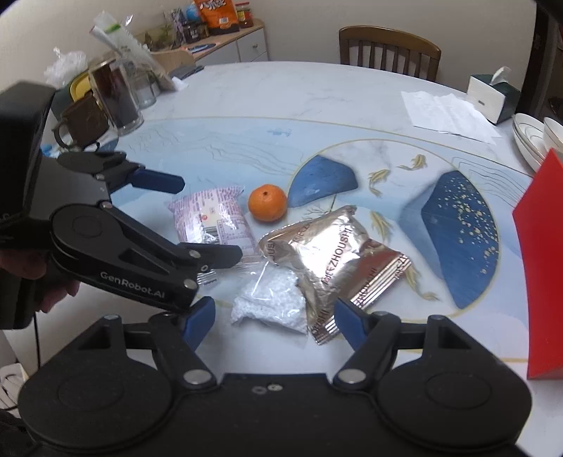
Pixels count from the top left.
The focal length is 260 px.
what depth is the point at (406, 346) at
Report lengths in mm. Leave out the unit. 79
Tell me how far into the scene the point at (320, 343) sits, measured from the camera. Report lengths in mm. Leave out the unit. 187
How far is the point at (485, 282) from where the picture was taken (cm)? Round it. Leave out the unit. 19
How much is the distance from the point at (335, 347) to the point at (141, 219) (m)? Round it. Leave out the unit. 0.25
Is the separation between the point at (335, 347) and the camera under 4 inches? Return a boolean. False
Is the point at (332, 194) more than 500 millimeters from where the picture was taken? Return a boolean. False
